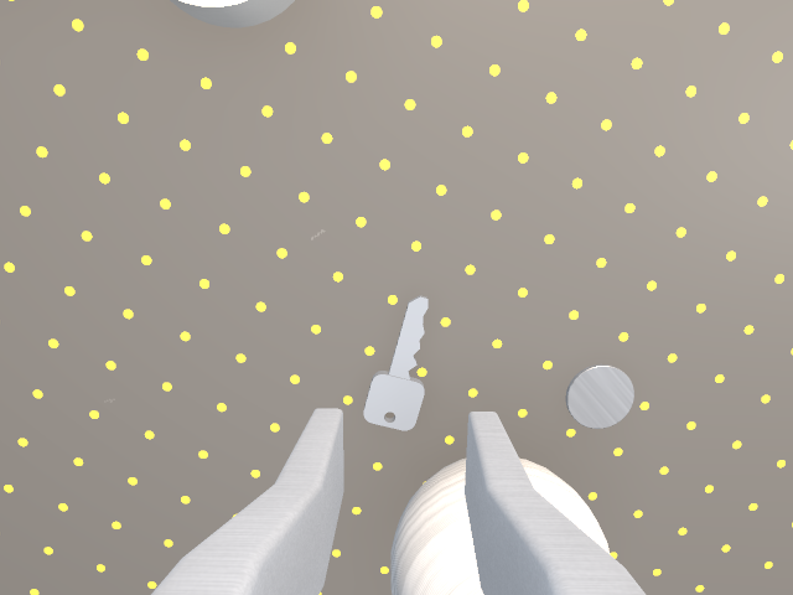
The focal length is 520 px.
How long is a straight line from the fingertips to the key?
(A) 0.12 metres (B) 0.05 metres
B
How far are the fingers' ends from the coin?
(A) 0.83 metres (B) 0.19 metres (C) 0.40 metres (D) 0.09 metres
D
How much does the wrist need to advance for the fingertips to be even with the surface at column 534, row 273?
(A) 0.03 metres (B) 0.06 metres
B
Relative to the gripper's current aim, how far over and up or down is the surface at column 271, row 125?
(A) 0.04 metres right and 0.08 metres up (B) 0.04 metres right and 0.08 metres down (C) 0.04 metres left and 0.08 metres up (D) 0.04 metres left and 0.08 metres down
C
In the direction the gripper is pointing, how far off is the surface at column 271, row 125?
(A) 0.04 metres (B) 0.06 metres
B
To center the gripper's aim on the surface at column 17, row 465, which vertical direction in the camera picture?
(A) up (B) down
B
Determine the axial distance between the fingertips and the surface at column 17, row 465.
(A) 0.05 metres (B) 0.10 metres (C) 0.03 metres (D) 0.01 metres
A
